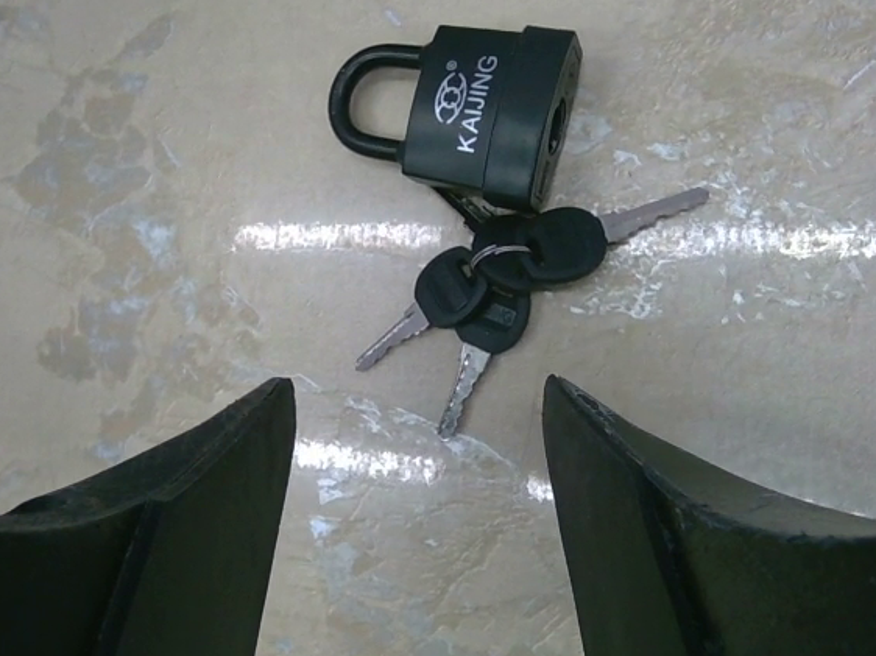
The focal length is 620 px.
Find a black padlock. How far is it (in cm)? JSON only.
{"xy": [494, 94], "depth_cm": 19.3}
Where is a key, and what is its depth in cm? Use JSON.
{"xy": [488, 335], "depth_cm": 21.5}
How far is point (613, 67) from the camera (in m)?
0.21
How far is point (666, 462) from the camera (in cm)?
9.1
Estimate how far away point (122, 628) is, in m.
0.07
